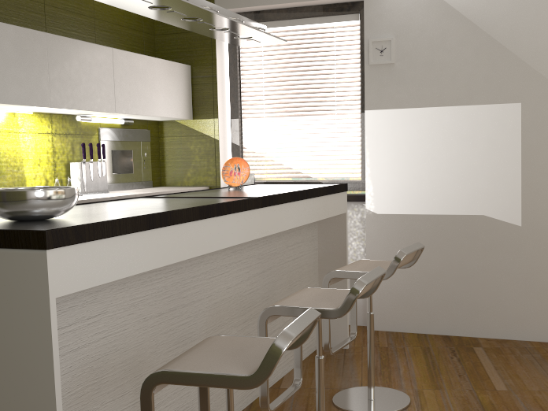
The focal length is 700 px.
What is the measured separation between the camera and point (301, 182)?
5.63 metres

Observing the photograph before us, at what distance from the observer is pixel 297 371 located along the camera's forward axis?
314cm

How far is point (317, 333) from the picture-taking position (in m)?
2.88

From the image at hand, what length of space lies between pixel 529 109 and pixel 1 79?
3.29m

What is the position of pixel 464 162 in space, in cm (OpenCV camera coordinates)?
(134, -30, 487)

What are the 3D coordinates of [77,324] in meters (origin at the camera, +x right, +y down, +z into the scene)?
(-0.67, 0.41, 2.41)

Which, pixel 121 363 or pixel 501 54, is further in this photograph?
pixel 501 54

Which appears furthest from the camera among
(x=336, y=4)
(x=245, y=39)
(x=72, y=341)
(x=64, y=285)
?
(x=336, y=4)

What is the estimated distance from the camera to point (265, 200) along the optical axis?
11.1 feet

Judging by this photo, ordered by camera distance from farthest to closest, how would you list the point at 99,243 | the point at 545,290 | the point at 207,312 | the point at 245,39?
the point at 545,290
the point at 245,39
the point at 207,312
the point at 99,243

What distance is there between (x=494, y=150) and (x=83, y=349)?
3.33 meters

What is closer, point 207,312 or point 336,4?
point 207,312

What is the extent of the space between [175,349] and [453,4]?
317cm

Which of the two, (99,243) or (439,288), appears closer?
(99,243)

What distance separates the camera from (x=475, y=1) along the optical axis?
477 cm

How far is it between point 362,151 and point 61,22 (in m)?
2.34

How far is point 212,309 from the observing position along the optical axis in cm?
333

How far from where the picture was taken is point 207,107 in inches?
225

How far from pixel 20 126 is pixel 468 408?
3134mm

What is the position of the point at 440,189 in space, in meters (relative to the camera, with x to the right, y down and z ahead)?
(1.19, -0.12, 4.95)

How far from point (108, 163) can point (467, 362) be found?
292 cm

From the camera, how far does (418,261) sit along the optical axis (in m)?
5.05

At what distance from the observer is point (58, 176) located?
15.6ft
